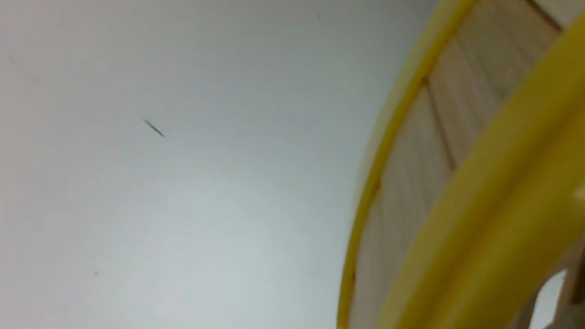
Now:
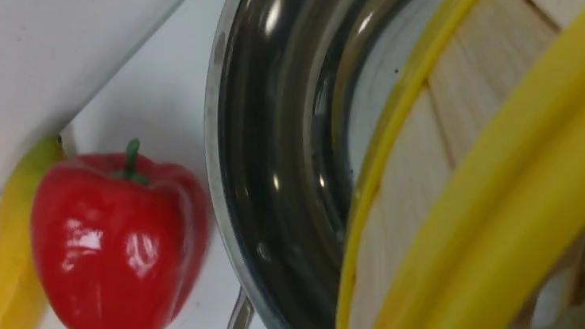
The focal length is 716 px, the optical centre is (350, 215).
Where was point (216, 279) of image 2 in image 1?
out of view
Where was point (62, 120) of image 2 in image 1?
out of view
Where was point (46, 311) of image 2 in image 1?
out of view
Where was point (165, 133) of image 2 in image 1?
out of view
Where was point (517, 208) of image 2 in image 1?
moved
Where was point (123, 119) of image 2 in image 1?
out of view
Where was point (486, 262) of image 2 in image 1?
moved
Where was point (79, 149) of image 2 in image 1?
out of view
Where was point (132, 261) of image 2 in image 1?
out of view
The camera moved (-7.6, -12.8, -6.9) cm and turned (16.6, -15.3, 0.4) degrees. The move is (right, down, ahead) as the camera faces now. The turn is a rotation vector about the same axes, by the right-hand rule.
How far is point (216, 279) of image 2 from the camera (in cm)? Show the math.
In image 1: out of view, so can't triangulate
Depth ≈ 36.3 cm
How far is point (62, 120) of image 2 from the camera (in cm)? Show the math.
In image 1: out of view, so can't triangulate
Depth ≈ 37.4 cm
